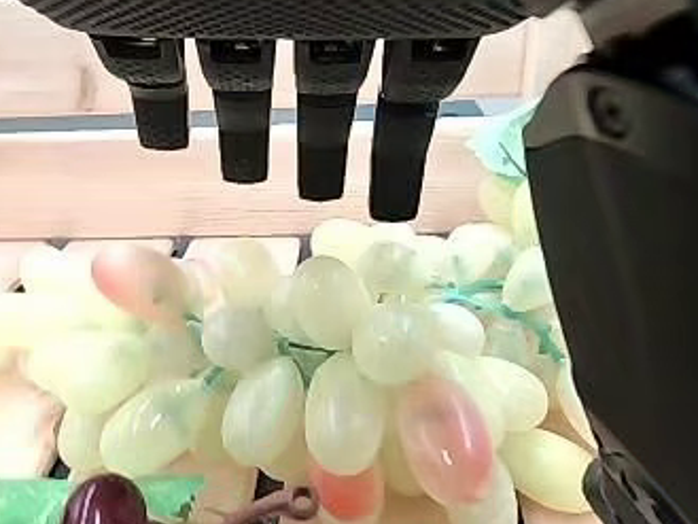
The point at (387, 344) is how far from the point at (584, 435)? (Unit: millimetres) 63 mm.
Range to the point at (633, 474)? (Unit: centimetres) 8.3 cm.
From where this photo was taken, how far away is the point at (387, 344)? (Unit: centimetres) 16.4 cm.
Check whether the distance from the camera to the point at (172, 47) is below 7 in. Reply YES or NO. YES.
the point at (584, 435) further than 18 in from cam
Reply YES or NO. NO.
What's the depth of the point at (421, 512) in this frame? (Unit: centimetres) 17.5 cm.
